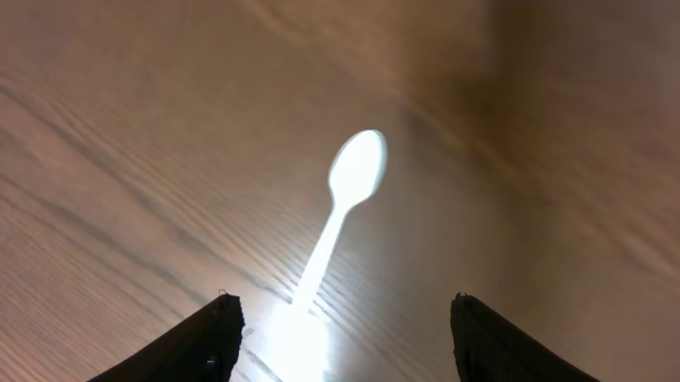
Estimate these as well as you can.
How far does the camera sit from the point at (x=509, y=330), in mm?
It's roughly 70 mm from the lens.
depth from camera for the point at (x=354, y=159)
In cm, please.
Roughly 28.5 cm from the viewpoint.
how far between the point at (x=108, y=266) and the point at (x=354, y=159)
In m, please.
It comes to 0.245 m.
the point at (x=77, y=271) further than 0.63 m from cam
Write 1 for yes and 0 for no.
0
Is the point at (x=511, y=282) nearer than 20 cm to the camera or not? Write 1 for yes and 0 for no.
0
